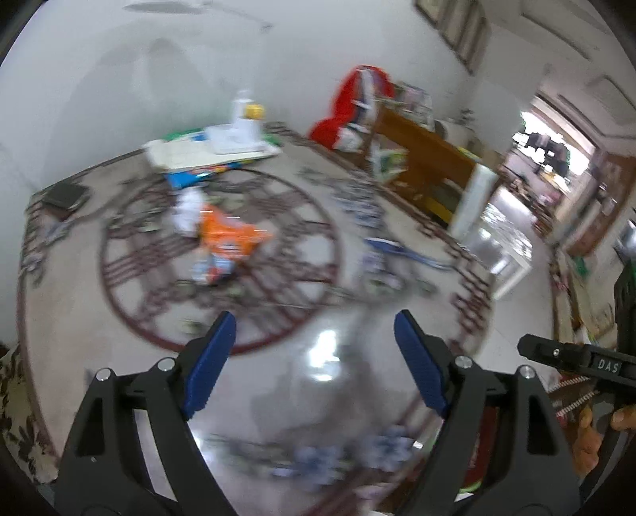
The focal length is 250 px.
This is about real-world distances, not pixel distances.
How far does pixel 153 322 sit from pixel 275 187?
368 mm

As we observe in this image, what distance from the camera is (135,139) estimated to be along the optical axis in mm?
504

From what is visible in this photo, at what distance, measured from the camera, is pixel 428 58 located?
3.919ft

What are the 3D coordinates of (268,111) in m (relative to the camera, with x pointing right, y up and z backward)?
(-0.178, 0.515, -0.797)

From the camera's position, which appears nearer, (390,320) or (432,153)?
(390,320)

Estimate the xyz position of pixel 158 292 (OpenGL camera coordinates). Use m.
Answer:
(-0.218, -0.060, -0.284)

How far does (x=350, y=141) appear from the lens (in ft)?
3.43

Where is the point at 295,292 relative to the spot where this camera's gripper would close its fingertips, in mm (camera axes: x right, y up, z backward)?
(-29, -27, -214)

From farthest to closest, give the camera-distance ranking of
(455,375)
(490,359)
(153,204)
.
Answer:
(490,359) → (153,204) → (455,375)

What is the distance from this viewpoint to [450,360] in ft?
0.25

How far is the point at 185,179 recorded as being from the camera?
0.45 meters

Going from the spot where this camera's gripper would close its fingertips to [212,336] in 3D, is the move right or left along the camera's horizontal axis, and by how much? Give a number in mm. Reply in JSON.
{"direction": "left", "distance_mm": 44}

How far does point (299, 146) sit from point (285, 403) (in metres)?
0.68

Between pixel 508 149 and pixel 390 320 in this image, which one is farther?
pixel 508 149

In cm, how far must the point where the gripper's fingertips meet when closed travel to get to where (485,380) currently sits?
9.2

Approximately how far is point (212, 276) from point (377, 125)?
608mm

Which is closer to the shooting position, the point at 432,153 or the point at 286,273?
the point at 286,273

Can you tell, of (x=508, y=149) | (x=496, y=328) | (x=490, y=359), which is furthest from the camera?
(x=508, y=149)

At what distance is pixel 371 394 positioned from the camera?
0.856 ft

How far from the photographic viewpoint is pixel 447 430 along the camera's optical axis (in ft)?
0.15

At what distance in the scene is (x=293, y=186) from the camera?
0.54 m

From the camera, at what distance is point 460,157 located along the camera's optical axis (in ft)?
1.70

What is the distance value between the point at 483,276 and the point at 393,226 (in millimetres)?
253

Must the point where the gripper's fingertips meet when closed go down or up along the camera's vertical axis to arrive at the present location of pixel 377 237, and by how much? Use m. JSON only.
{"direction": "up", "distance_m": 0.058}

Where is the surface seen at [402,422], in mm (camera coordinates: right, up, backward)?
(109, -219, -238)

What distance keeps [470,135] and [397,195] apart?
2.85 m

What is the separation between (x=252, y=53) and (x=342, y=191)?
55.1cm
